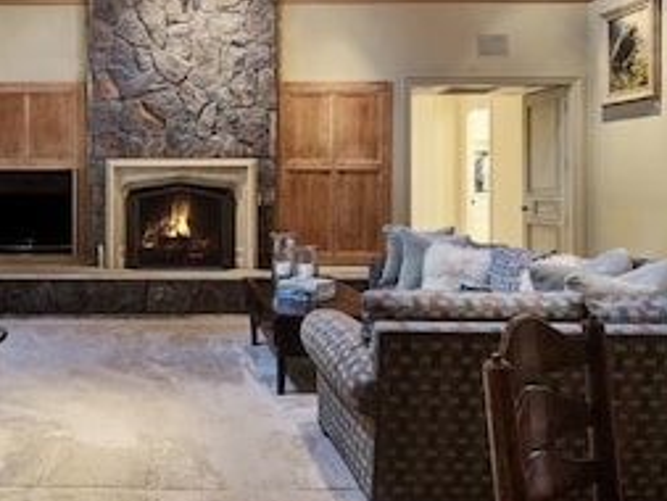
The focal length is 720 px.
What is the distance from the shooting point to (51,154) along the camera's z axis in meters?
6.51

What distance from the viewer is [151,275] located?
610 centimetres

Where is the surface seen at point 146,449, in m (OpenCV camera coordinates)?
(-0.83, 0.86, 3.13)

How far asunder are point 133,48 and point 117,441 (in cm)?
431

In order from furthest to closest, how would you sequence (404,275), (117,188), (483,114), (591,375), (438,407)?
1. (483,114)
2. (117,188)
3. (404,275)
4. (438,407)
5. (591,375)

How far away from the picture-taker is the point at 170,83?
6503mm

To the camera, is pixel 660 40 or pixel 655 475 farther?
pixel 660 40

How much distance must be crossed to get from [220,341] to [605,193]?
13.2 feet

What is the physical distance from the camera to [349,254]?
7239mm

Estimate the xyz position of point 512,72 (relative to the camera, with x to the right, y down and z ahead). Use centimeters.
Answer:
(163, -175, 742)

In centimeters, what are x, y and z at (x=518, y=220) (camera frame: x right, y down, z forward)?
(196, -39, 892)

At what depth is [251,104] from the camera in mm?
6690

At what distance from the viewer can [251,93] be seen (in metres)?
6.68

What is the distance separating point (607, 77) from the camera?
7.24 meters

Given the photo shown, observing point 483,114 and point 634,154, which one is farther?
point 483,114

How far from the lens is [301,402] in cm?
390

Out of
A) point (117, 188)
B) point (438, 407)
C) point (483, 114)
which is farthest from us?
point (483, 114)

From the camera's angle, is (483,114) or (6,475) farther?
(483,114)

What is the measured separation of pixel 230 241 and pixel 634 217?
345 centimetres

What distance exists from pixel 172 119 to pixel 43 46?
4.85 feet

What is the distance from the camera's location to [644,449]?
112 inches

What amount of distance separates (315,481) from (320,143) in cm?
456

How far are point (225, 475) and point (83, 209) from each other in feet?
14.2
